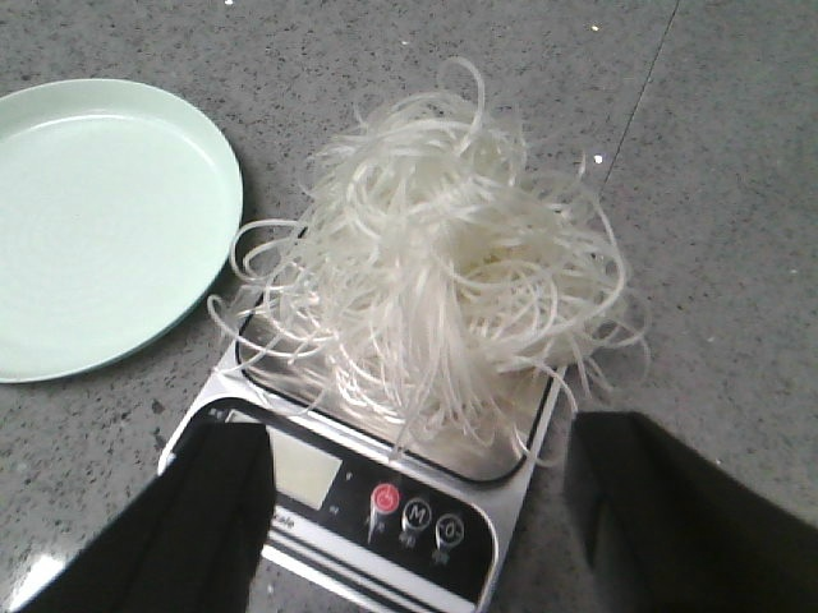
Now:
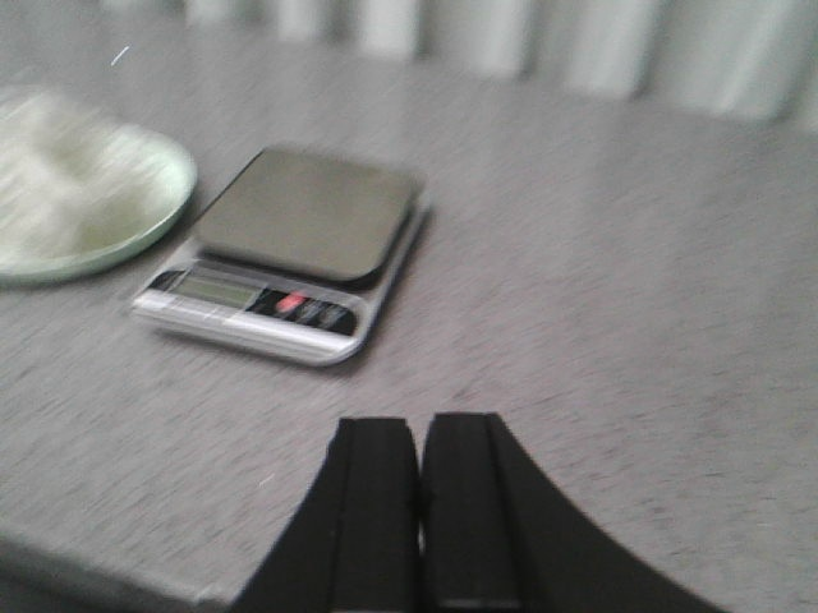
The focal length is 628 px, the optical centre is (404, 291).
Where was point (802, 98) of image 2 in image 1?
out of view
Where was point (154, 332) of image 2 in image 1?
hidden
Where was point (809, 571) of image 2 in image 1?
out of view
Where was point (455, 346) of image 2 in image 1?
hidden
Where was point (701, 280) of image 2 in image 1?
out of view
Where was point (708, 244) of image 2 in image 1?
out of view
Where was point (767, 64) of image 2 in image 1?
out of view
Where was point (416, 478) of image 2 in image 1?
on the gripper
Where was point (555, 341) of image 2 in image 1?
hidden
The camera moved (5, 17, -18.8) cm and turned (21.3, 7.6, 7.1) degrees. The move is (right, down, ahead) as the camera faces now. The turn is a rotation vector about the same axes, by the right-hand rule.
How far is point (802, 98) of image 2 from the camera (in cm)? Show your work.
In image 1: out of view, so can't triangulate
Depth ≈ 69.5 cm
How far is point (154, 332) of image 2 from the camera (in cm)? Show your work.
In image 1: hidden, so can't triangulate
Depth ≈ 40.4 cm
